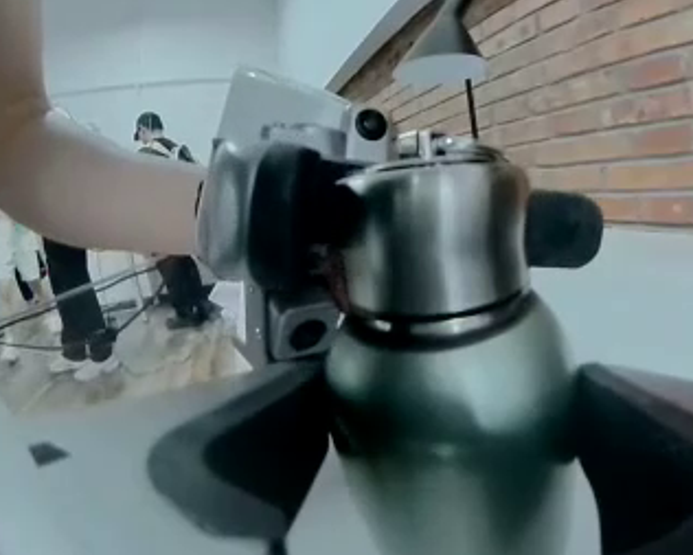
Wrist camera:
Distance of pixel [275, 62] relative to pixel [393, 115]? Use m. Use a full sentence. The actual distance between pixel [393, 115] and pixel [275, 62] is close to 3.04 meters.
Is pixel [299, 60] nearer to the camera than pixel [650, 435], or the other way round? Use a full sentence. In this photo, of pixel [650, 435] and pixel [299, 60], the one closer to the camera is pixel [650, 435].
Estimate the distance that separates pixel [299, 60] and pixel [494, 395]. Use m. Use a full sentence. Measured in 3D, the distance from pixel [299, 60] to pixel [494, 395] is 2.74 meters.
depth of pixel [393, 115]
Use m. Use a full sentence. From the look of it, pixel [393, 115] is 1.24 meters from the camera.
Compare pixel [163, 38] with pixel [494, 395]: which one is closer to the camera? Use a full sentence. Between pixel [163, 38] and pixel [494, 395], the one closer to the camera is pixel [494, 395].
I want to know how far pixel [275, 62] is from the camera. Use m. Use a full sentence. Relative to the camera, pixel [275, 62] sits at a depth of 3.44 meters.
Now find how far pixel [163, 38] is from pixel [165, 12]. Use m. Use a full sentence. The real-world distance between pixel [165, 12] and pixel [163, 38] is approximately 0.32 meters.
